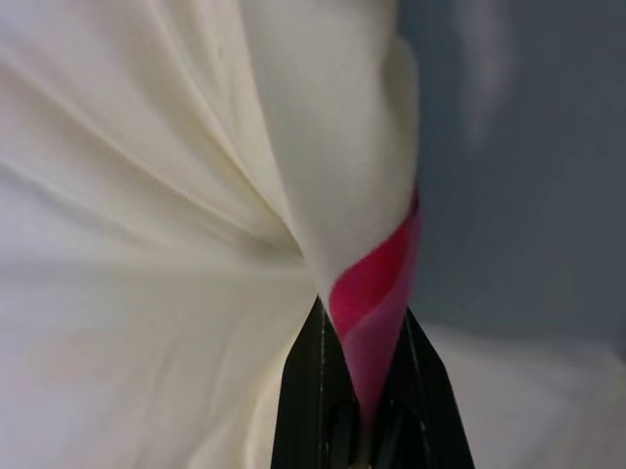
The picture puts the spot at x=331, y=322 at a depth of 7.8 cm.
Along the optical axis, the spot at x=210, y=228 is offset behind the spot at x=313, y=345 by 2.5 cm.
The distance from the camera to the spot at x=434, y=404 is 6.7 cm.
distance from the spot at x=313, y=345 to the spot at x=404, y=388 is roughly 1.8 cm
